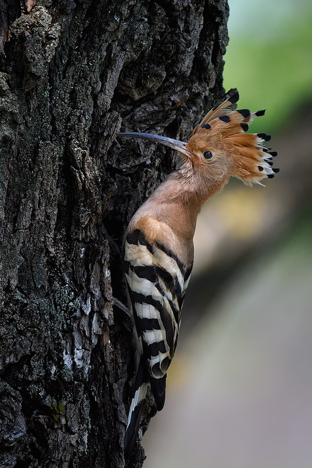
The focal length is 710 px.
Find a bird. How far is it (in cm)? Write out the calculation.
Position in the image: (174, 238)
Endpoints: (126, 454), (235, 92)
Size in the image = √((235 − 126)² + (454 − 92)²) = 378 px
True size ≈ 26.0 cm
Distance from the camera = focal length × true size ÷ size in the image = 710 × 26.0 ÷ 378 = 48.8 cm
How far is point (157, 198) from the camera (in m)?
0.487
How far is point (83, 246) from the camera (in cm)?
42.2
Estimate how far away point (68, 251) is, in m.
0.416
